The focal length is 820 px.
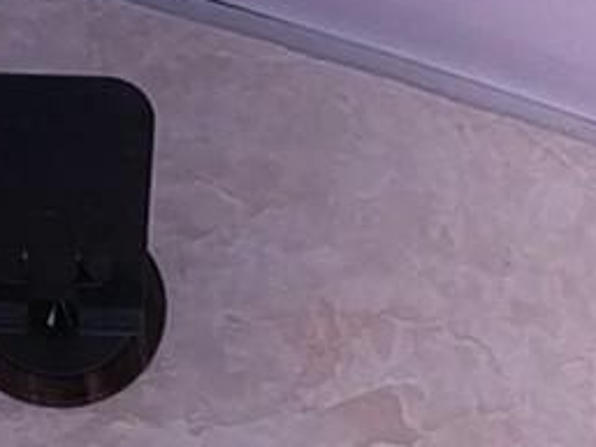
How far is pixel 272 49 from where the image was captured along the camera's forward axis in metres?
0.446

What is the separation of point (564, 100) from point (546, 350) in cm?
17.2

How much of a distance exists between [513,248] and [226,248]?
0.152m

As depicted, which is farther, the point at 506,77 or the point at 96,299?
the point at 506,77

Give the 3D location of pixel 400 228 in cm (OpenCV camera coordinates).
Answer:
(5.1, 0.3, 41.2)

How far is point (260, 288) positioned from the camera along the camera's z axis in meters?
0.380

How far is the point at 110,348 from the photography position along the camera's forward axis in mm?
338

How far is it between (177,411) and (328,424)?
66mm

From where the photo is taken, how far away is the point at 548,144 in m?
0.462

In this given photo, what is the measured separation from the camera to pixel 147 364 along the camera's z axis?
0.350 meters

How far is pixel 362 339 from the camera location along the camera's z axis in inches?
14.97

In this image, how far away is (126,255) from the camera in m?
0.280

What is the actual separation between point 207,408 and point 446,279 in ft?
0.445

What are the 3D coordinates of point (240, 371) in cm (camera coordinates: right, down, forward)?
(-2.5, 6.6, 35.9)

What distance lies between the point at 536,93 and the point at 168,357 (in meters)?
0.281

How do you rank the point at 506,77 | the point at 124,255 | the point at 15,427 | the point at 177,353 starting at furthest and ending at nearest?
the point at 506,77 > the point at 177,353 > the point at 15,427 > the point at 124,255

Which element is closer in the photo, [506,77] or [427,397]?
[427,397]

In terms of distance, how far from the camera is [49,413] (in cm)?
33.0

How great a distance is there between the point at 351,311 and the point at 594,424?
0.451 ft

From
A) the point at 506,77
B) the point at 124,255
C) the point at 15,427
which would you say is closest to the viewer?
the point at 124,255

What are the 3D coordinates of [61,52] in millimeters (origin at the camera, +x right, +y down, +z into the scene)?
(-125, -90, 415)

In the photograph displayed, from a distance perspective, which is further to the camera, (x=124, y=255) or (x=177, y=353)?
(x=177, y=353)

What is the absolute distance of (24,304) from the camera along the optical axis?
281 mm
